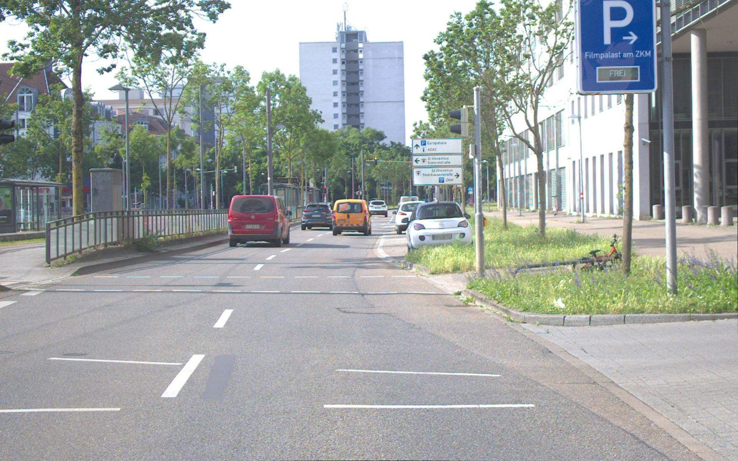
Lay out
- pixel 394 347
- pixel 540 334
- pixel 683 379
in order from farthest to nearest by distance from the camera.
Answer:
1. pixel 540 334
2. pixel 394 347
3. pixel 683 379

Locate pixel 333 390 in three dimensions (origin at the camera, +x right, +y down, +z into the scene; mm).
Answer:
(-277, 1354, 10889)

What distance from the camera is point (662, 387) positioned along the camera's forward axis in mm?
11191

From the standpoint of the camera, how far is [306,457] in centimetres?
795

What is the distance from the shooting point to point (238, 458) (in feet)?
26.3

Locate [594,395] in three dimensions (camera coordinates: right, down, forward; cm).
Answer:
(184, 137, 1064)

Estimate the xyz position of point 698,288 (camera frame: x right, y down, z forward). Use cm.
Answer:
(412, 77, 1634)

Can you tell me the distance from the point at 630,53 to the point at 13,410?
1003cm

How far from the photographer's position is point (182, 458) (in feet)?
26.2

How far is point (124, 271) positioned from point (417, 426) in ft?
68.1

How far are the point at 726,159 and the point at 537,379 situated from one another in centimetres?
4690

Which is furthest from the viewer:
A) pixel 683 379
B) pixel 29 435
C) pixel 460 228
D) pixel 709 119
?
pixel 709 119

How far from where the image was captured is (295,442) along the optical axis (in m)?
8.44

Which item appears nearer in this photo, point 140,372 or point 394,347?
point 140,372

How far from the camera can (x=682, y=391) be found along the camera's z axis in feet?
35.4

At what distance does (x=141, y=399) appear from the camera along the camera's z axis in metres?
10.3

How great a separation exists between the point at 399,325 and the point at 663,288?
4200 mm

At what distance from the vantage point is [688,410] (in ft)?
32.5

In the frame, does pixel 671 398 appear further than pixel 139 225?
No

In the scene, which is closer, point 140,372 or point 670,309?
point 140,372

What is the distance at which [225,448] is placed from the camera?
8.24 metres

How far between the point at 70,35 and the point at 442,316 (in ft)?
70.1

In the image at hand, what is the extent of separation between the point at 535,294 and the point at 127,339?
21.2 feet
